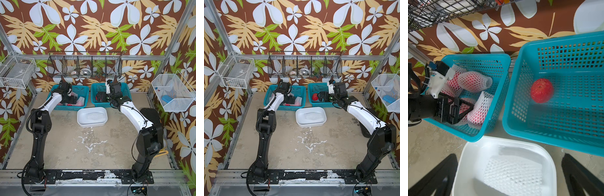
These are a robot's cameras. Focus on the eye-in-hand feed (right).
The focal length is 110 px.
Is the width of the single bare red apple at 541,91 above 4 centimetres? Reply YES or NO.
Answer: YES
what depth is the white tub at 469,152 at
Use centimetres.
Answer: Maybe 32.5 centimetres.
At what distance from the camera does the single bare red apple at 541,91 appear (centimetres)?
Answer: The depth is 30.3 centimetres.
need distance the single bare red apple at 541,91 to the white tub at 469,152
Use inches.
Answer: My estimate is 10.5 inches.
